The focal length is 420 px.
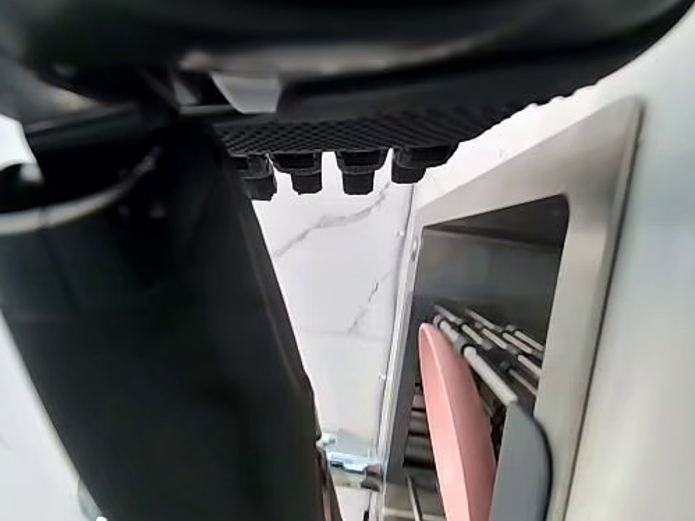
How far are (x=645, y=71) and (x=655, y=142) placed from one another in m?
0.024

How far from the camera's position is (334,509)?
0.288 feet

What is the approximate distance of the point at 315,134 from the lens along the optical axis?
7.2 centimetres

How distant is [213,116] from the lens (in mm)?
61

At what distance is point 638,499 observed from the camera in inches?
3.74

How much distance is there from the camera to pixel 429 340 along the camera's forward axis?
14.75 inches

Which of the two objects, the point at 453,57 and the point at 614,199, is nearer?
the point at 453,57

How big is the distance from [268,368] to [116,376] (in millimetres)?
22

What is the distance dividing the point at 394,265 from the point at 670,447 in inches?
20.03

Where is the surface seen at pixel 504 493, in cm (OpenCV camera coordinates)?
(5.3, 7.9, 14.3)

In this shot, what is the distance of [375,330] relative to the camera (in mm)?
605

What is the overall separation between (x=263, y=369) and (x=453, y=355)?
0.288 metres

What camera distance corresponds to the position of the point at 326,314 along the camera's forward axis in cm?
60.7

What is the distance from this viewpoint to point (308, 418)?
76mm

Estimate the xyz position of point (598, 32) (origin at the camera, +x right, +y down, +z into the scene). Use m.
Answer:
(0.030, -0.027, 0.052)

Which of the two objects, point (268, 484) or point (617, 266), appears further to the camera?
point (617, 266)

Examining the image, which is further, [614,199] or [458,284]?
[458,284]

